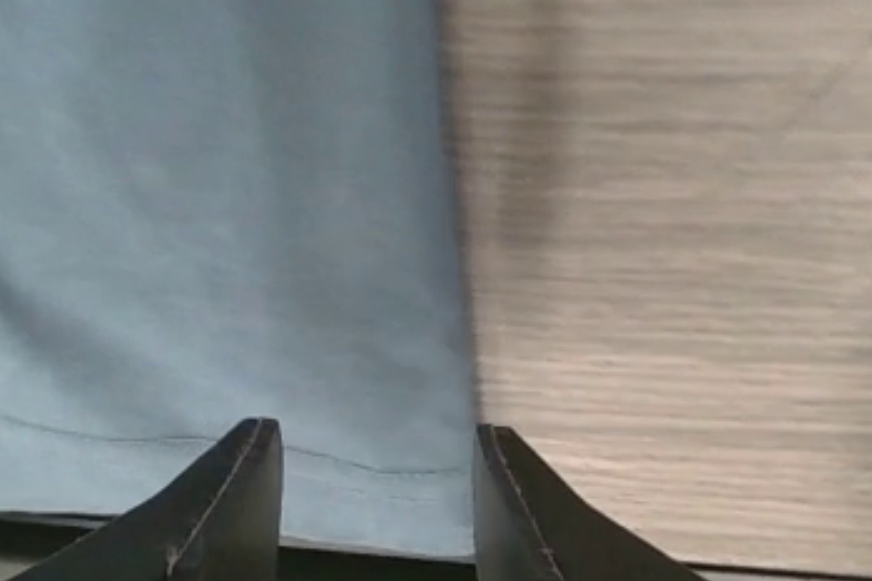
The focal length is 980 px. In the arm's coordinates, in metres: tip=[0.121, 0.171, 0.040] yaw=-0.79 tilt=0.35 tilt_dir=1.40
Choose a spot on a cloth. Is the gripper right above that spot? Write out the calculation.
Cloth: pixel (18, 158)
Where the gripper would land: (409, 337)
Offset right in the picture ≈ -0.069 m
Offset up in the picture ≈ 0.029 m
Picture right, in the arm's axes = (cos(yaw), sin(yaw)) = (cos(-0.79), sin(-0.79)) = (0.704, -0.710)
Picture up, in the arm's axes = (-sin(yaw), cos(yaw)) = (0.710, 0.704)
Move = offset right × picture right + offset up × picture up = -0.069 × (0.704, -0.710) + 0.029 × (0.710, 0.704) = (-0.028, 0.069) m
New position = tip + move = (0.121, 0.171) + (-0.028, 0.069) = (0.093, 0.240) m
Length of the move = √((-0.028)² + 0.069²) = 0.074 m
Lined up (within 0.02 m)? 0.074 ≥ 0.02, so no
